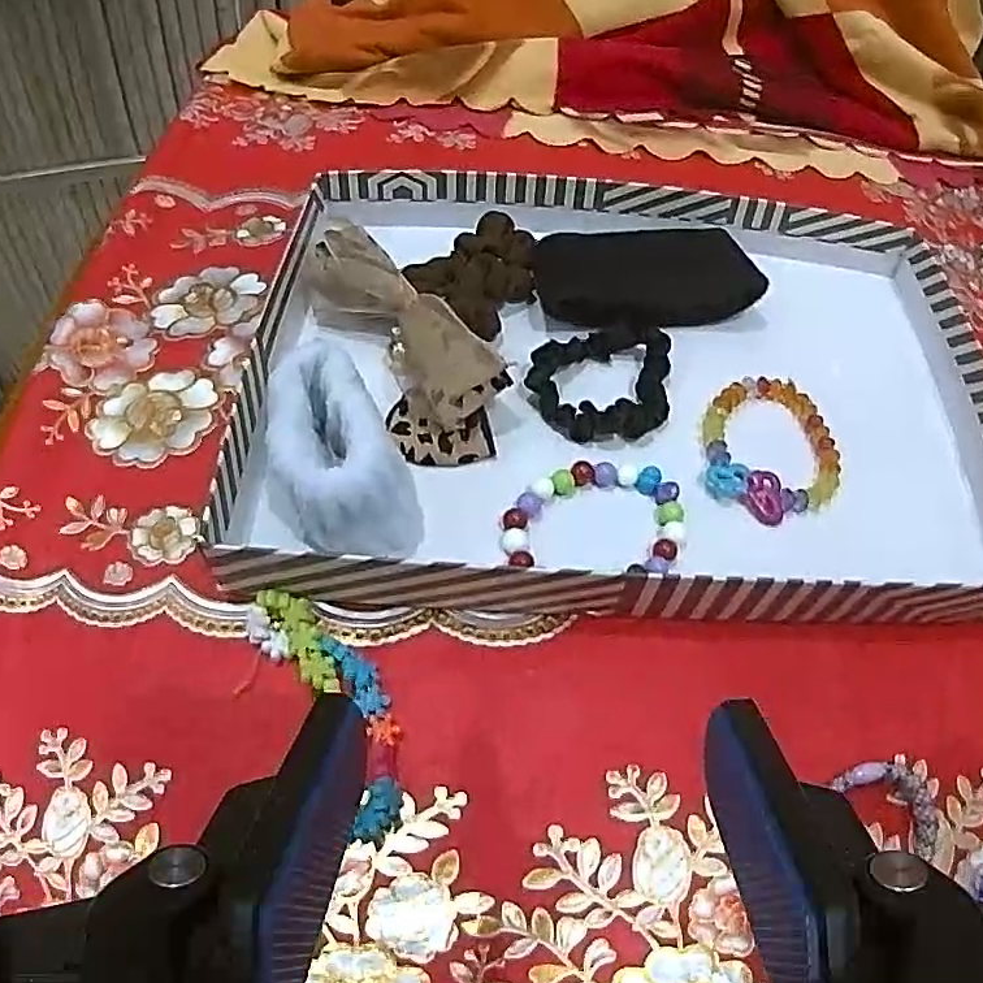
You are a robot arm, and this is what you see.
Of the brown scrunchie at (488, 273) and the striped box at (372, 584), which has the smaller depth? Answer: the striped box
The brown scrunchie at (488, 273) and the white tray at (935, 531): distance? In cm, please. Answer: 23.5 cm
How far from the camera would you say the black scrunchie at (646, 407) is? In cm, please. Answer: 33.7 cm
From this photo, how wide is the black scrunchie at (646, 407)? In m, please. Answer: 0.061 m
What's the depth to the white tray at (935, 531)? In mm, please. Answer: 325 mm
